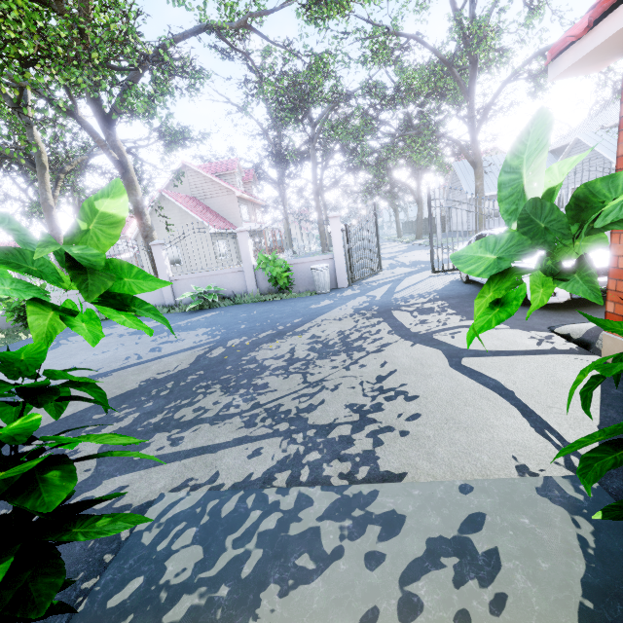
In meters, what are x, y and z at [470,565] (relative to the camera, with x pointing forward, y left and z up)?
(1.59, -0.81, -1.30)

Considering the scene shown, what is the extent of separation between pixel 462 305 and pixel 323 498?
5.83 m

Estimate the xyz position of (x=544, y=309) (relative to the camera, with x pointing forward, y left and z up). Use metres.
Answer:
(5.75, -4.31, 0.04)

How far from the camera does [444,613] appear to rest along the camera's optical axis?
55.6 inches

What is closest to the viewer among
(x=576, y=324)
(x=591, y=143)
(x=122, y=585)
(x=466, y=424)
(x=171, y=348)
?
(x=122, y=585)

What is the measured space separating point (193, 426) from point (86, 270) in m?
2.84

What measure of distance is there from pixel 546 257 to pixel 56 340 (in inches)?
470

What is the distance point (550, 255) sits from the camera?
1214 millimetres

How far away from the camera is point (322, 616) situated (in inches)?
57.9

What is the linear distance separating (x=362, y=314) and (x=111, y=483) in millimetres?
5503

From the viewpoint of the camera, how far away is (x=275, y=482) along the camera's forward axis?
2541 millimetres

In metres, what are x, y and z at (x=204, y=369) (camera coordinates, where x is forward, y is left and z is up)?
(5.25, 1.80, -0.98)

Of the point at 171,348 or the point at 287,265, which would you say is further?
the point at 287,265

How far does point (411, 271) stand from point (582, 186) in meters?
12.2

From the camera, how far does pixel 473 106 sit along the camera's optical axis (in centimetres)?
1498

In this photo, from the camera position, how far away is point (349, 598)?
153 cm

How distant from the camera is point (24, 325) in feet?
35.8

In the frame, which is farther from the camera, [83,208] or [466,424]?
[466,424]

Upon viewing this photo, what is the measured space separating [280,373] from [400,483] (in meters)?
2.72

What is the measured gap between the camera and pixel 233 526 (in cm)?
202

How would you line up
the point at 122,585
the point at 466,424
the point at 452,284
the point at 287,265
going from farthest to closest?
the point at 287,265 → the point at 452,284 → the point at 466,424 → the point at 122,585

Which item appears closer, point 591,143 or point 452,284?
point 452,284

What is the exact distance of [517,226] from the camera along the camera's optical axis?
102cm
